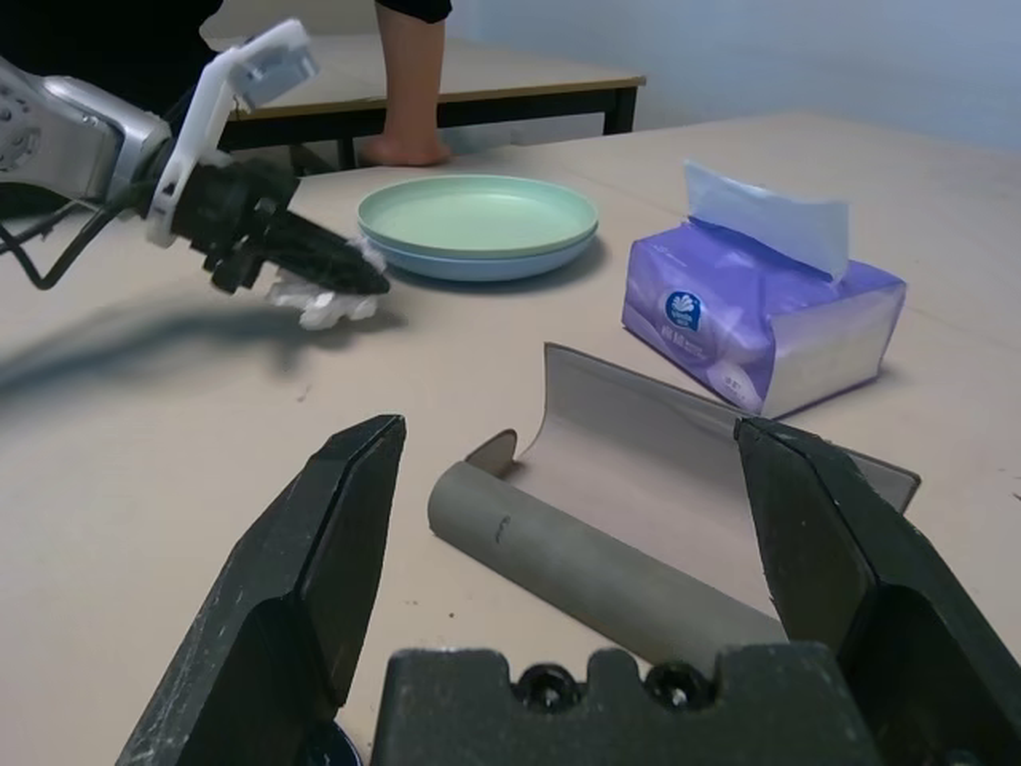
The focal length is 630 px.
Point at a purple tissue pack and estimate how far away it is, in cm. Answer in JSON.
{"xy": [777, 334], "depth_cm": 29.7}
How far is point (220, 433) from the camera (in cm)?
29.6
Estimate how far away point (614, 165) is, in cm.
75.2
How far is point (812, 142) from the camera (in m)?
0.910
